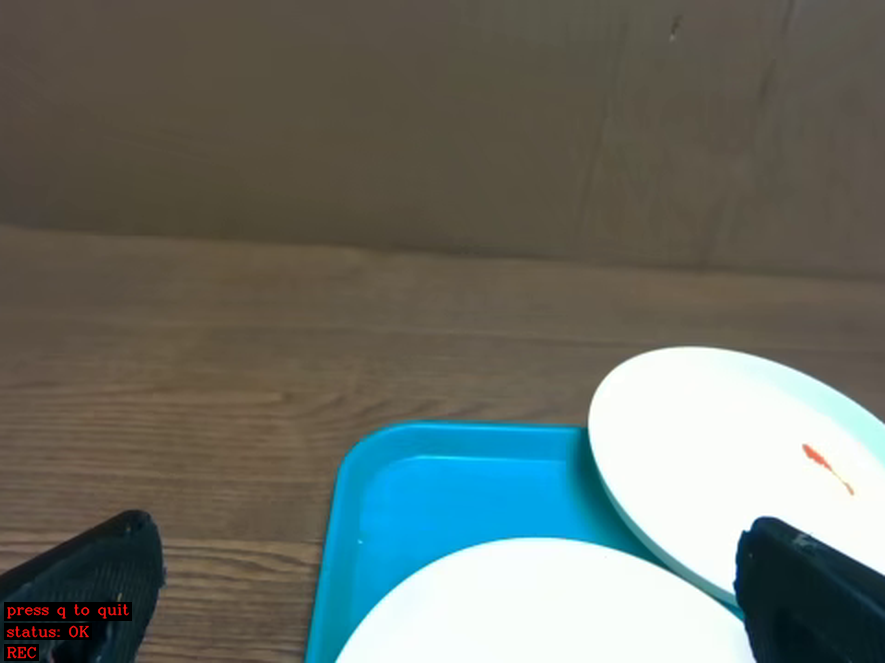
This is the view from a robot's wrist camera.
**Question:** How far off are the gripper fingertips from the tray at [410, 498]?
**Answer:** Approximately 231 mm.

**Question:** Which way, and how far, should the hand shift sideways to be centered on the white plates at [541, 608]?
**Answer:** Around 40 mm right.

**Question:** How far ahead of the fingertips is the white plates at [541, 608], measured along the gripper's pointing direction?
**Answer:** 110 mm in the pointing direction.

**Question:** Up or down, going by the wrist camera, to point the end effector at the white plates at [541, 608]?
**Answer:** The answer is down.

